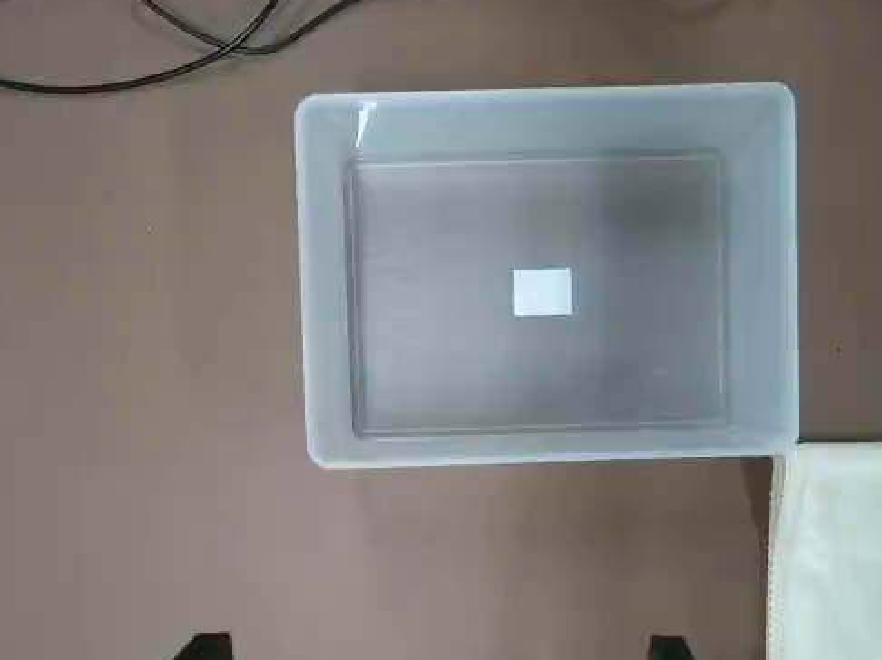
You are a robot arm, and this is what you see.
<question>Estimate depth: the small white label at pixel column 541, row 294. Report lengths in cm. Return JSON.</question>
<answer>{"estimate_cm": 55.9}</answer>
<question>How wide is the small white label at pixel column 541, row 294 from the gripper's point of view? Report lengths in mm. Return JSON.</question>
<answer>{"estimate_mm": 46}</answer>
